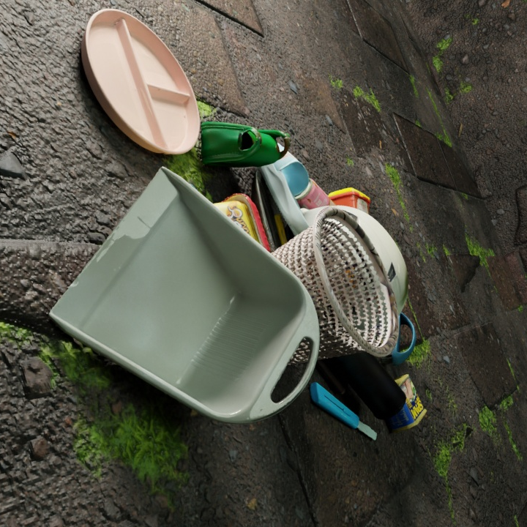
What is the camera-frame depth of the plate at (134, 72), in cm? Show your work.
Opposite edges: (93, 14), (186, 152)
Physical size across the view: about 24.6 cm
Size in pixels = sqrt((186 - 93)^2 + (152 - 14)^2) = 166 px
Focal length: about 670 px
Distance from the camera = focal length * physical size / size in pixels = 670 * 24.6 / 166 = 99.3 cm
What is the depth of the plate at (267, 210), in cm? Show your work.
Opposite edges: (255, 172), (281, 245)
Physical size across the view: about 13.0 cm
Size in pixels = sqrt((281 - 255)^2 + (245 - 172)^2) = 77 px
Distance from the camera = focal length * physical size / size in pixels = 670 * 13.0 / 77 = 113.1 cm
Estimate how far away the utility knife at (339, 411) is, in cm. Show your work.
Opposite edges: (309, 386), (375, 440)
Physical size across the view: about 14.6 cm
Size in pixels = sqrt((375 - 309)^2 + (440 - 386)^2) = 85 px
Distance from the camera = focal length * physical size / size in pixels = 670 * 14.6 / 85 = 115.1 cm
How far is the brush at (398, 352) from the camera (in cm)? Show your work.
Opposite edges: (405, 314), (393, 364)
Physical size across the view: about 10.9 cm
Size in pixels = sqrt((405 - 393)^2 + (364 - 314)^2) = 51 px
Distance from the camera = focal length * physical size / size in pixels = 670 * 10.9 / 51 = 143.2 cm
